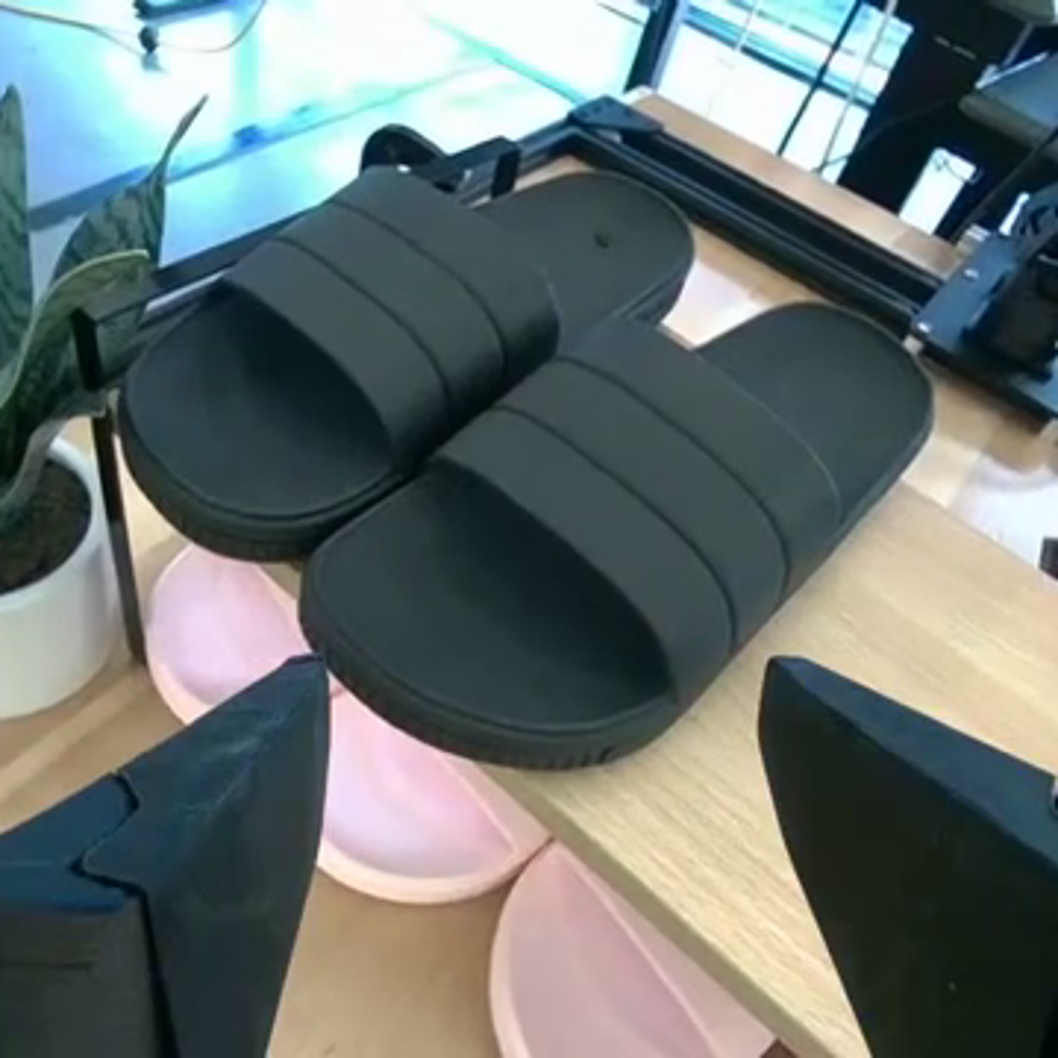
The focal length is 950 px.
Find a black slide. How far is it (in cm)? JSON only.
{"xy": [536, 601], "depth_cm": 25.1}
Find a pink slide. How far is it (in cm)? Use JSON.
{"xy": [433, 839], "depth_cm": 37.3}
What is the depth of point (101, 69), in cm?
256.4
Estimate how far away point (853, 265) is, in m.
0.737
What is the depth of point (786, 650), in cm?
29.0
